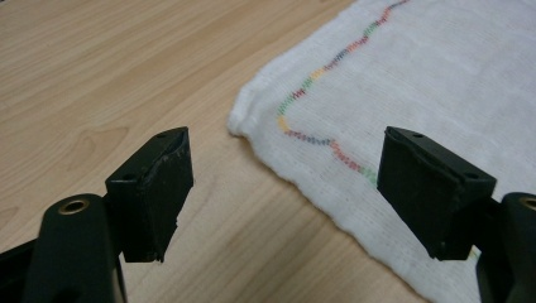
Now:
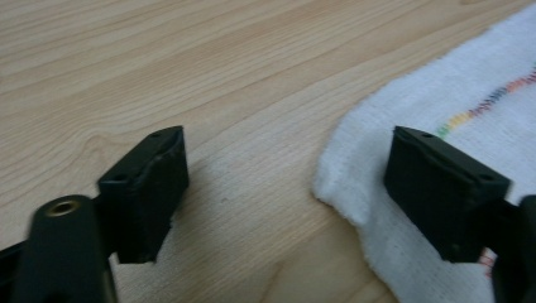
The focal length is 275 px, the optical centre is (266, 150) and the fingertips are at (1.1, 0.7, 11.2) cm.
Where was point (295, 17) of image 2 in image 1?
[208, 30]
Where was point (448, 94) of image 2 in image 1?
[310, 59]
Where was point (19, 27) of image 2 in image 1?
[12, 72]
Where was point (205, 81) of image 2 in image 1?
[153, 83]
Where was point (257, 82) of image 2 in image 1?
[188, 77]
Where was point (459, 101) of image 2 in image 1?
[318, 62]
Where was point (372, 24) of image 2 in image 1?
[261, 25]
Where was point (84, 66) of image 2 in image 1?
[66, 89]
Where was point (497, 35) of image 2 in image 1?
[342, 18]
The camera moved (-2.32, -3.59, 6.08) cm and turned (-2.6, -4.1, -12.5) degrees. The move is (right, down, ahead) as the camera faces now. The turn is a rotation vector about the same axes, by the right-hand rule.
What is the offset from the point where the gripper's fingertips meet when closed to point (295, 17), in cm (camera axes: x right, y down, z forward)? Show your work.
Same point in image 1: (208, 30)
Lens distortion: small
Corrected for the turn = (208, 30) rotated by (2.6, 4.1, 12.5) degrees = (256, 8)
Shift in x = 256 - 295 = -39 px
Pixels from centre = 256 - 266 = -10 px
Depth = (focal length * move right - pixels from centre * move ahead) / shift = (275 * (-2.32) - (-10) * 6.08) / (-39) = (-638 - (-60.8)) / (-39) = -577.2 / (-39) = 14.8 cm
Right of the camera: about 1.5 cm
Down from the camera: about -7.3 cm
Offset = (right, down, depth) - fingertips = (1.5, -7.3, 14.8) - (1.1, 0.7, 11.2) = (0.4, -8.0, 3.6) cm
Would closing now pinch that exact spot? no
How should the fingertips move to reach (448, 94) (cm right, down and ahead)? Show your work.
Same point in image 1: (310, 59)
Lens distortion: small
Corrected for the turn = (310, 59) rotated by (2.6, 4.1, 12.5) degrees = (352, 58)
Shift in x = 352 - 448 = -96 px
Pixels from centre = 352 - 266 = 86 px
Depth = (focal length * move right - pixels from centre * move ahead) / shift = (275 * (-2.32) - 86 * 6.08) / (-96) = (-638 - 522.88) / (-96) = -1160.88 / (-96) = 12.1 cm
Right of the camera = (x - centre x) * depth / focal length = (448 - 266) * 12.1 / 275 = 8.0 cm
Down from the camera = (y - centre y) * depth / focal length = (94 - 150) * 12.1 / 275 = -2.5 cm
Offset = (right, down, depth) - fingertips = (8.0, -2.5, 12.1) - (1.1, 0.7, 11.2) = (6.9, -3.2, 0.9) cm
Would closing now pinch that exact spot? no
